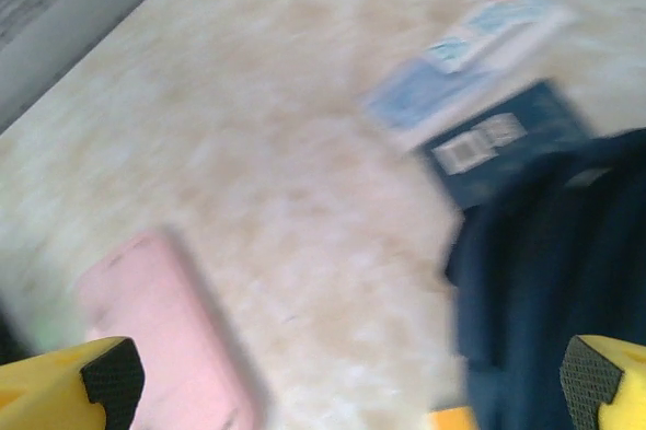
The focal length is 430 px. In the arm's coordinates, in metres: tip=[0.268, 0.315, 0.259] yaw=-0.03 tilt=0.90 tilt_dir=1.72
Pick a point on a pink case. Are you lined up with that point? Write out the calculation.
Pink case: pixel (139, 294)
Spot straight below the gripper: (428, 382)
Gap right in the picture ≈ -0.237 m
Gap up in the picture ≈ 0.071 m
Picture right, in the arm's axes = (cos(yaw), sin(yaw)) = (cos(-0.03), sin(-0.03)) = (1.000, -0.030)
Picture up, in the arm's axes = (-sin(yaw), cos(yaw)) = (0.030, 1.000)
Move = gap right × picture right + gap up × picture up = -0.237 × (1.000, -0.030) + 0.071 × (0.030, 1.000) = (-0.235, 0.078) m
New position = tip + move = (0.268, 0.315) + (-0.235, 0.078) = (0.033, 0.393) m
Length of the move = √((-0.235)² + 0.078²) = 0.248 m
Lined up (within 0.02 m)? 0.248 ≥ 0.02, so no
